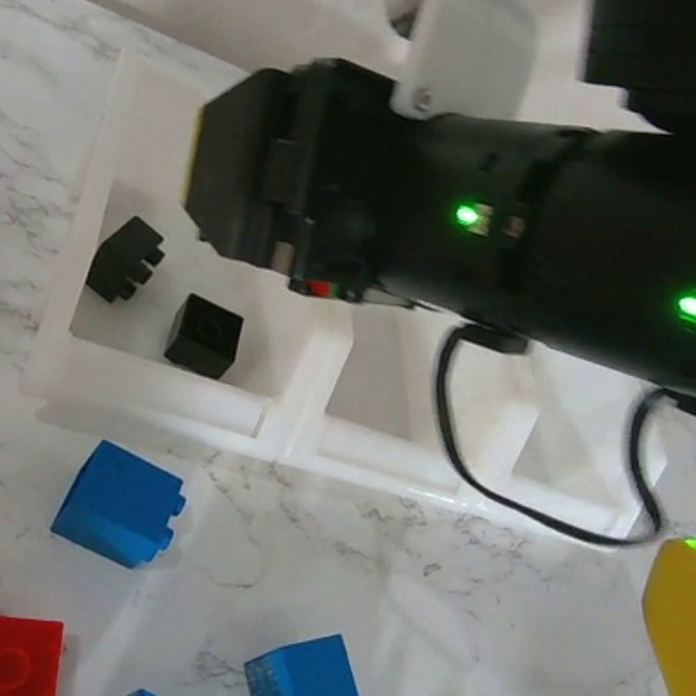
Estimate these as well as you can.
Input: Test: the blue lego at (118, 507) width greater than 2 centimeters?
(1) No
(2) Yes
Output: (2)
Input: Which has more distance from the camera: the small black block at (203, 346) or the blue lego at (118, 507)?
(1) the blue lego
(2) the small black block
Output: (2)
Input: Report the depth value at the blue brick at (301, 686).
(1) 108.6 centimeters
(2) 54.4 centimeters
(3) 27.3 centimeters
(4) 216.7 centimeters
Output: (3)
